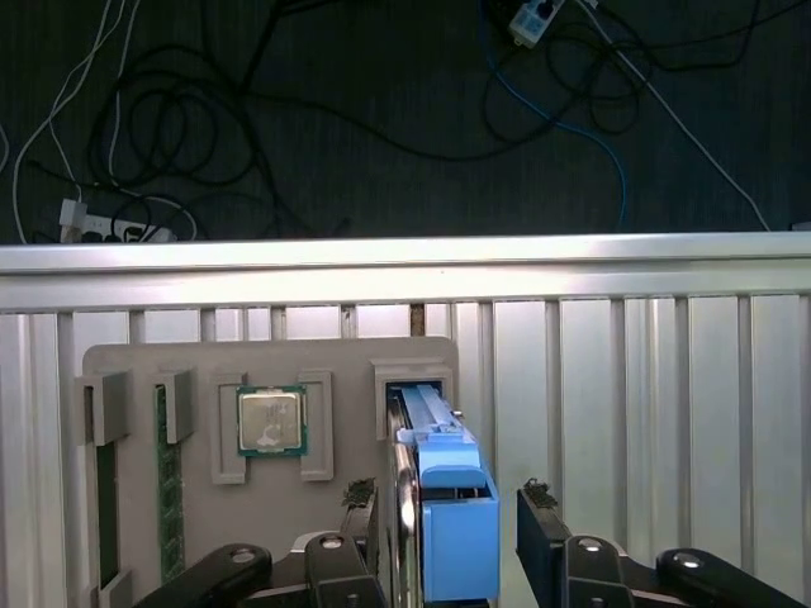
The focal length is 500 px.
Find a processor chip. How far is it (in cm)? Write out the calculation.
Pixel: (271, 418)
Endpoints: (271, 386), (271, 455)
Size in pixels = 455 - 386 = 69 px
Physical size ≈ 3.7 cm
Distance from the camera = focal length × physical size / size in pixels = 500 × 3.7 / 69 = 26.8 cm
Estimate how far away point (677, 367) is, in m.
0.298
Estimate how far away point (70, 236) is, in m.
1.044
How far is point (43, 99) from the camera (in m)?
1.077
